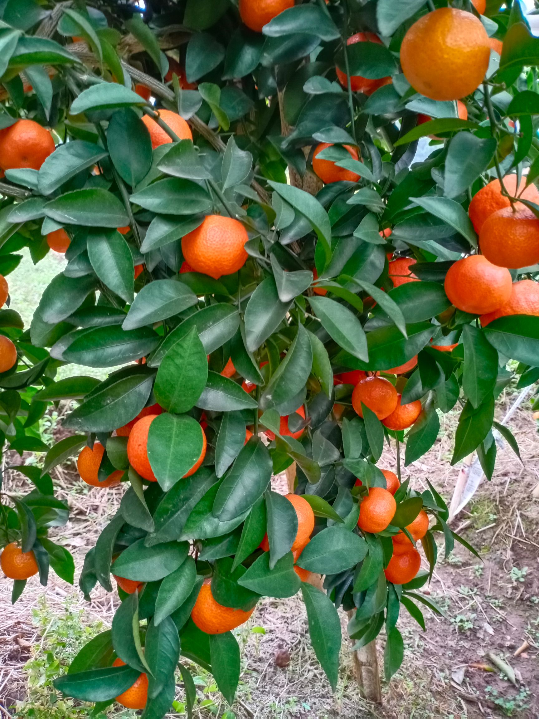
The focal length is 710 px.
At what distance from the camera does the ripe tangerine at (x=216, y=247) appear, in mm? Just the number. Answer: 592
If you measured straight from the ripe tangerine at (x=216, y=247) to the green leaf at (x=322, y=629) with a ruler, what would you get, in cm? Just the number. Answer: 36.5
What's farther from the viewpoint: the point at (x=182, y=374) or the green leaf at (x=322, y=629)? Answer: green leaf at (x=322, y=629)
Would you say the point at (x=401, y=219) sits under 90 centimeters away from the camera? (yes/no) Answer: Yes
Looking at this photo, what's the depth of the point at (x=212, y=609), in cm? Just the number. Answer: 64.5
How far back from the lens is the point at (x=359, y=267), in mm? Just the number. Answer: 655
